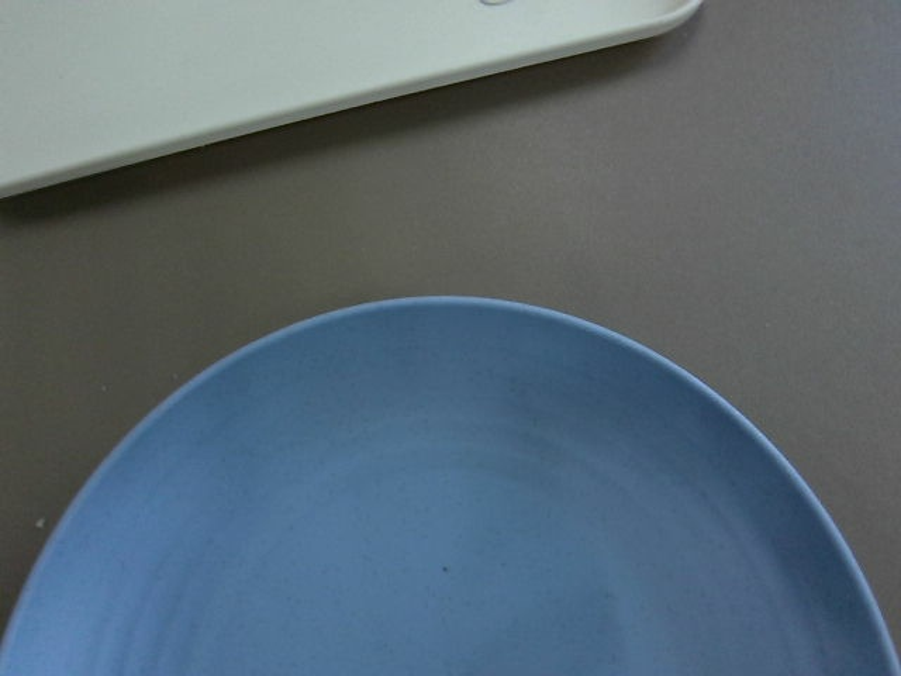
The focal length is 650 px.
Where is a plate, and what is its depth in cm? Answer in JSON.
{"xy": [417, 486], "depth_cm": 19.5}
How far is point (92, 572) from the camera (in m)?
0.169
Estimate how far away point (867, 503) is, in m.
0.194
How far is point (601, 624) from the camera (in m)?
0.183
